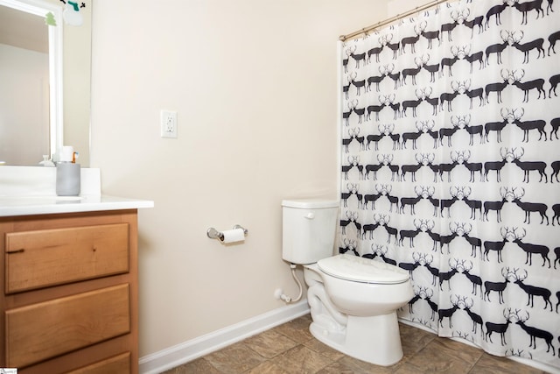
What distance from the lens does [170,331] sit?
4.99ft

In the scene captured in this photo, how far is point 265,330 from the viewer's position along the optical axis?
1898mm

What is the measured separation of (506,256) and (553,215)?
0.91ft

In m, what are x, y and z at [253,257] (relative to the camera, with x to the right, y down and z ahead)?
(-0.16, 0.42, 1.87)

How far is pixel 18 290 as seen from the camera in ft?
2.53

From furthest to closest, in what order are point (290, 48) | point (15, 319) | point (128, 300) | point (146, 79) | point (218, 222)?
point (290, 48)
point (218, 222)
point (146, 79)
point (128, 300)
point (15, 319)

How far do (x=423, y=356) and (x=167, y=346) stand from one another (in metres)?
1.30

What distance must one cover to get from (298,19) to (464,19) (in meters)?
0.95

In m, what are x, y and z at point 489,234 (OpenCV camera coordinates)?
(1.07, 0.24, 1.60)

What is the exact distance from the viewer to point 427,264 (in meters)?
1.85

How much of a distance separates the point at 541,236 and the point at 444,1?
53.3 inches

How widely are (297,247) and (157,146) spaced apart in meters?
0.98

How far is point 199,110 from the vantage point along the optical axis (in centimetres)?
159

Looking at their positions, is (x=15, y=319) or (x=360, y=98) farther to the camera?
(x=360, y=98)

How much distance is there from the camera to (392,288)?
151 centimetres

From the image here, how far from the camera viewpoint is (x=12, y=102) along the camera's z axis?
1143mm

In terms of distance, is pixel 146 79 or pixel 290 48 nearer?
pixel 146 79

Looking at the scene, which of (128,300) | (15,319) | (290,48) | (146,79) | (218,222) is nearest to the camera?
(15,319)

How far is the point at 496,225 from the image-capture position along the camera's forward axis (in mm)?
1579

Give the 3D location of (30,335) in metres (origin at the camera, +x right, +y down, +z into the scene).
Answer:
(-0.63, 0.37, 0.78)

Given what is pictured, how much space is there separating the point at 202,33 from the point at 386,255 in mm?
1699

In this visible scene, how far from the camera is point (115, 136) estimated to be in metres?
1.34

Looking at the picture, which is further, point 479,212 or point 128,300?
point 479,212
